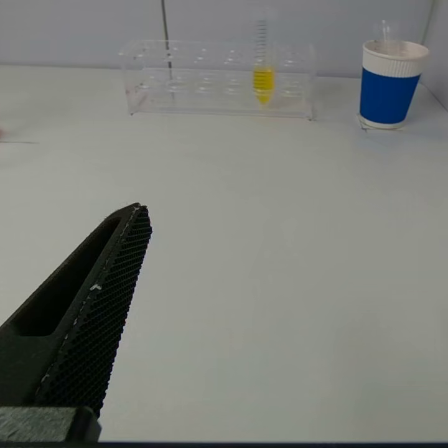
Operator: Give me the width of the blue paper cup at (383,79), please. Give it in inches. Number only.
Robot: 2.4
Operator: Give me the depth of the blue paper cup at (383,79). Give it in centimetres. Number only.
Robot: 46.2
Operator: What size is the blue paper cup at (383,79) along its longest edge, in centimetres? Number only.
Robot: 10.8
